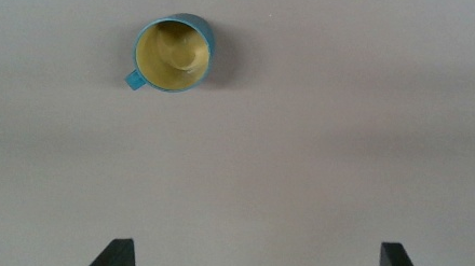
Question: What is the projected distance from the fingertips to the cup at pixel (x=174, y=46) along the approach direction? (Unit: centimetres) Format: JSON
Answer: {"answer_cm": 38.8}

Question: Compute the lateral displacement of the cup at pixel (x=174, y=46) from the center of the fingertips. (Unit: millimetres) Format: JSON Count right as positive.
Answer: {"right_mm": -133}

